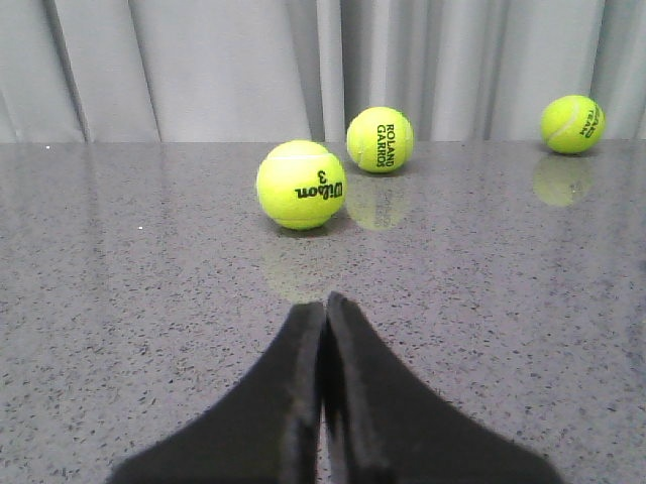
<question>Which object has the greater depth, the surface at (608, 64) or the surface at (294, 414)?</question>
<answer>The surface at (608, 64).</answer>
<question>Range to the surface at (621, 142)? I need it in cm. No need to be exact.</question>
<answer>61 cm.</answer>
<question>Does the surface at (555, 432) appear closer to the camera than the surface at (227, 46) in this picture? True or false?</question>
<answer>True.</answer>
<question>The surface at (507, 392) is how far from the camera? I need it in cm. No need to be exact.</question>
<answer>22 cm.</answer>
